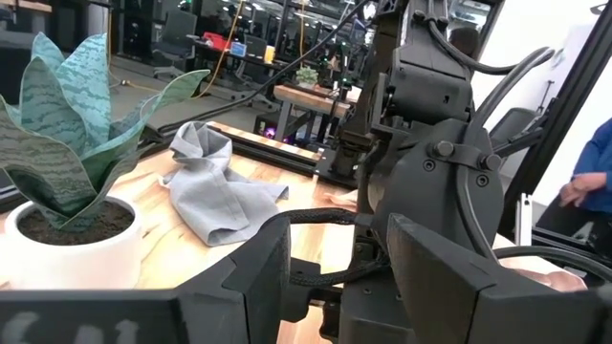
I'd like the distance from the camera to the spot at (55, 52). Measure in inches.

Roughly 11.4 inches from the viewpoint.

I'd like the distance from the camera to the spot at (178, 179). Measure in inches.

Roughly 19.2 inches from the viewpoint.

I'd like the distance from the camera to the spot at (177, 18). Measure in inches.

Roughly 160.9 inches from the viewpoint.

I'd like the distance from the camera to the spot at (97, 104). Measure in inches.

Roughly 11.0 inches from the viewpoint.

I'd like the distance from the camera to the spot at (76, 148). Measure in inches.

Roughly 9.7 inches from the viewpoint.

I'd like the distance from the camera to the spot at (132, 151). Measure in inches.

Roughly 10.2 inches from the viewpoint.

